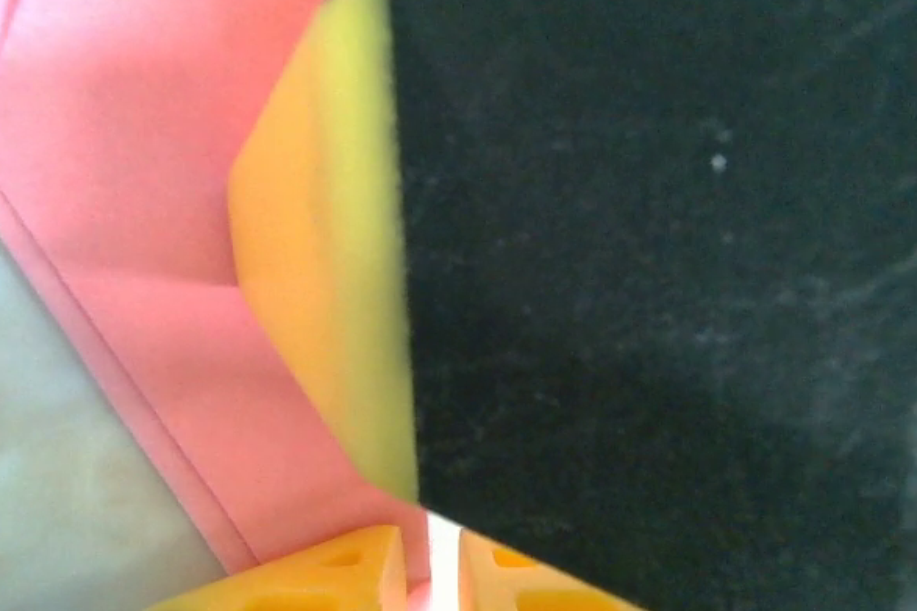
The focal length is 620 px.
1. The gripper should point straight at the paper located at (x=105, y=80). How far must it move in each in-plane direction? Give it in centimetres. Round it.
3 centimetres to the left / 7 centimetres up
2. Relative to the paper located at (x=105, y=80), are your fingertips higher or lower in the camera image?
lower
